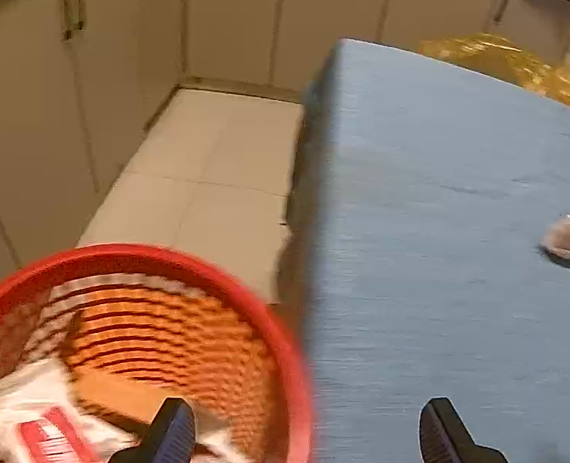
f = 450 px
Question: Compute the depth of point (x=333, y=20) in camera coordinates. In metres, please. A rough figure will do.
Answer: Approx. 1.5m.

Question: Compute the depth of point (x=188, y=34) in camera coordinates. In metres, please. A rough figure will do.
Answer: Approx. 1.6m.

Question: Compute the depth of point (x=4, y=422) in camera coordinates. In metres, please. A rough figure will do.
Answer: Approx. 0.2m.

